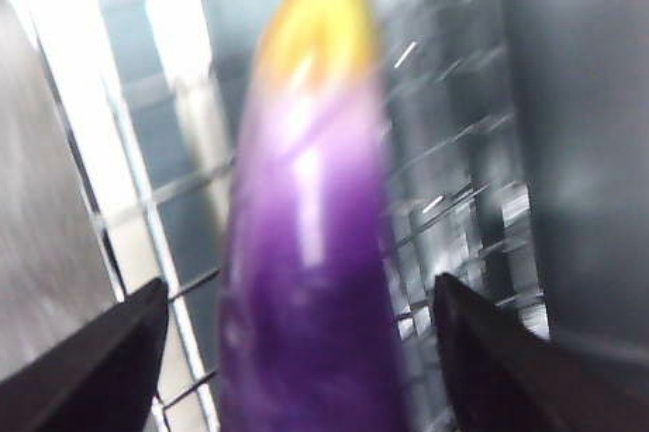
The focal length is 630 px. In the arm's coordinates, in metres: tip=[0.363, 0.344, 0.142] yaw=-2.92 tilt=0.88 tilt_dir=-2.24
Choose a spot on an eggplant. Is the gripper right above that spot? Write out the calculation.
Eggplant: pixel (311, 393)
Where the gripper would land: (304, 296)
Error right in the picture ≈ 0.000 m
Error up in the picture ≈ -0.017 m
Picture right, in the arm's axes = (cos(yaw), sin(yaw)) = (cos(-2.92), sin(-2.92)) = (-0.976, -0.220)
Picture up, in the arm's axes = (-sin(yaw), cos(yaw)) = (0.220, -0.976)
Move = error right × picture right + error up × picture up = 0.000 × (-0.976, -0.220) + (-0.017) × (0.220, -0.976) = (-0.004, 0.017) m
Target = tip + move = (0.363, 0.344) + (-0.004, 0.017) = (0.359, 0.361) m
Distance to move = √((-0.004)² + 0.017²) = 0.017 m
Lined up (within 0.02 m)? 0.017 < 0.02, so yes
